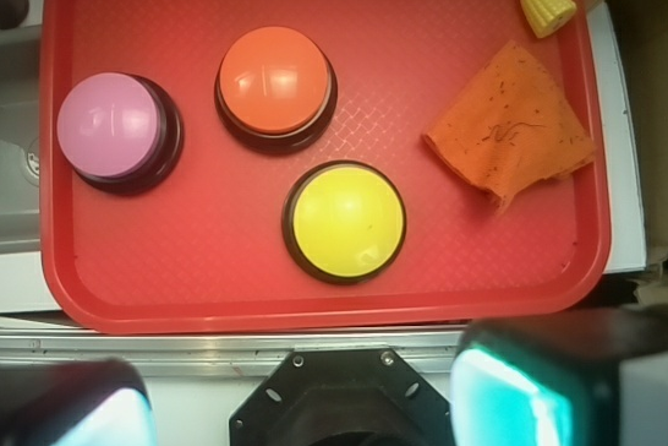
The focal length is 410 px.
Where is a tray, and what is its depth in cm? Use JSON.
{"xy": [180, 294], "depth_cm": 28.8}
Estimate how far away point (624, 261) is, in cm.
29.8
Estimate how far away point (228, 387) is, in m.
0.285
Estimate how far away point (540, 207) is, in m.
0.297
